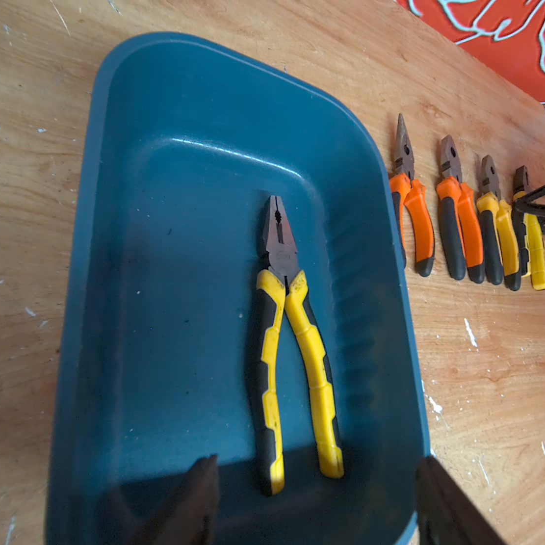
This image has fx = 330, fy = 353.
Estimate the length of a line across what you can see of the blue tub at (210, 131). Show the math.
Real span ≈ 16.7 cm
Edges: (66, 306), (413, 335)
Span in pixels = √((413 - 66)² + (335 - 306)²) = 348 px
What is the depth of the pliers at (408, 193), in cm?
32.4
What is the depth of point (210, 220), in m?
0.21
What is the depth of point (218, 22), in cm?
26.7
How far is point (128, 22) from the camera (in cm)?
22.4
